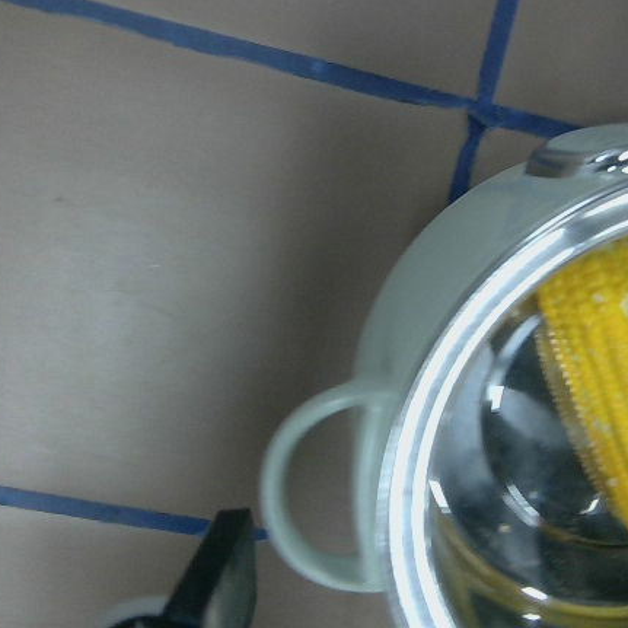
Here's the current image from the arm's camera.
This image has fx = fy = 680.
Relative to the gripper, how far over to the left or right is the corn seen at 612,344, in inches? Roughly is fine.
3 to the right
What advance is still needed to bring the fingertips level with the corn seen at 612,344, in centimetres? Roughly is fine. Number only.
12
